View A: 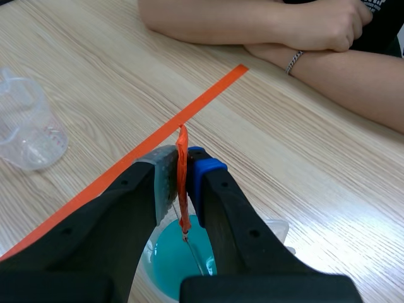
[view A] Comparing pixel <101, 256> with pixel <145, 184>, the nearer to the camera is pixel <101, 256>.
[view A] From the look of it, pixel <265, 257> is 5.9 centimeters from the camera.
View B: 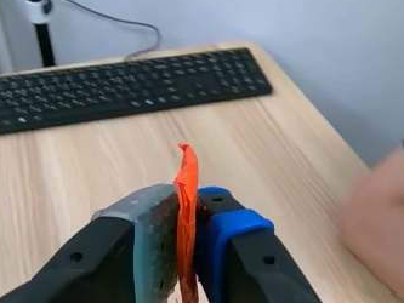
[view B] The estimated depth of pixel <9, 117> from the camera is 65.1 centimeters.
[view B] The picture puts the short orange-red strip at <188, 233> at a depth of 11.8 centimeters.
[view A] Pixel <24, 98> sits 30.3 centimeters from the camera.
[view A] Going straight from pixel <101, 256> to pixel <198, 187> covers 4.7 centimeters.
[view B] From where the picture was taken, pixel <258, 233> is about 9.9 centimeters away.
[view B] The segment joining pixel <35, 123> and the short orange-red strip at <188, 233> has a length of 57.8 centimeters.
